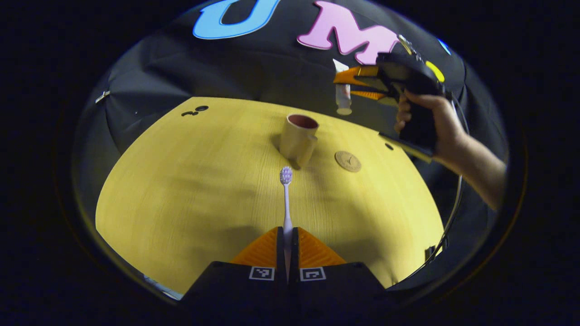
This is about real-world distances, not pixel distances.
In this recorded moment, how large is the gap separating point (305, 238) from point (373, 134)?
0.636 meters

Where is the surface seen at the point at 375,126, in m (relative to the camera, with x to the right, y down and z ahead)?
(0.422, -0.224, 0.584)

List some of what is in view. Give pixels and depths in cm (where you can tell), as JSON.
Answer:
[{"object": "round coaster", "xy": [347, 161], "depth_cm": 37.9}, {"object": "desk", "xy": [181, 190], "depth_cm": 20.8}, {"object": "toothbrush", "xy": [287, 199]}, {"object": "cup", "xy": [299, 140], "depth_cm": 29.5}, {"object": "toothpaste", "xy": [342, 93], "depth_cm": 18.5}]

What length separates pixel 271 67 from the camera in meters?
0.387

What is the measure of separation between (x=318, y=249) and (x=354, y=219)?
19.6 cm

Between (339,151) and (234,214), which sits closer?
(234,214)

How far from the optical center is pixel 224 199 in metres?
0.226

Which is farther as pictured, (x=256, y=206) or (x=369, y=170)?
(x=369, y=170)

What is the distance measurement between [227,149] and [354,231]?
33.7cm

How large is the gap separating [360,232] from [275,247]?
0.215 metres

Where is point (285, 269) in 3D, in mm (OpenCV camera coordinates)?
(-2, 72, 69)

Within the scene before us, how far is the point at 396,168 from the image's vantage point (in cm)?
42.7

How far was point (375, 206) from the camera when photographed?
28.6cm

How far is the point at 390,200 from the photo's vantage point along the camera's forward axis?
12.20 inches

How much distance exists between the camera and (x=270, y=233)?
122 mm

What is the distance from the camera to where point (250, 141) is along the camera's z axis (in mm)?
352

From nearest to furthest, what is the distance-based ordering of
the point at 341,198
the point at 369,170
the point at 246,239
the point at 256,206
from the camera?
the point at 246,239, the point at 256,206, the point at 341,198, the point at 369,170

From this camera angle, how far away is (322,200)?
0.269 metres
